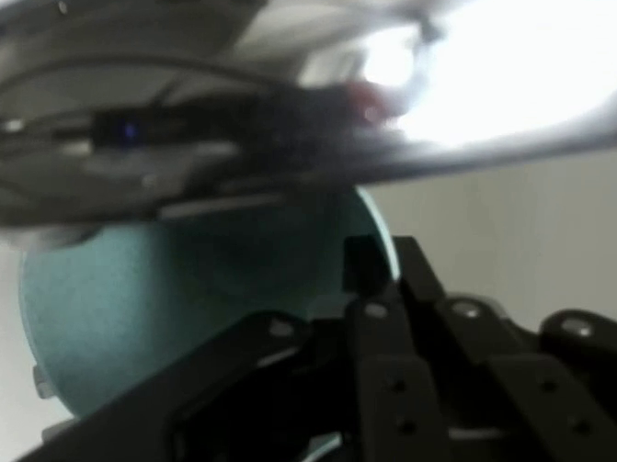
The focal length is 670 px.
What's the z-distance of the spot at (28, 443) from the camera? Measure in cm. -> 40.5
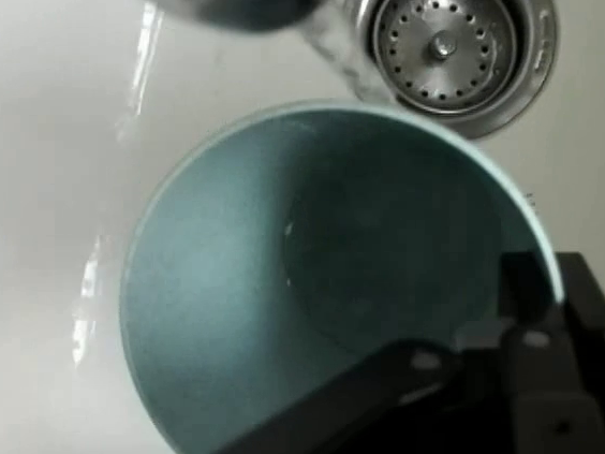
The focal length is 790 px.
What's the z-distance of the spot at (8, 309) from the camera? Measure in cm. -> 42.8
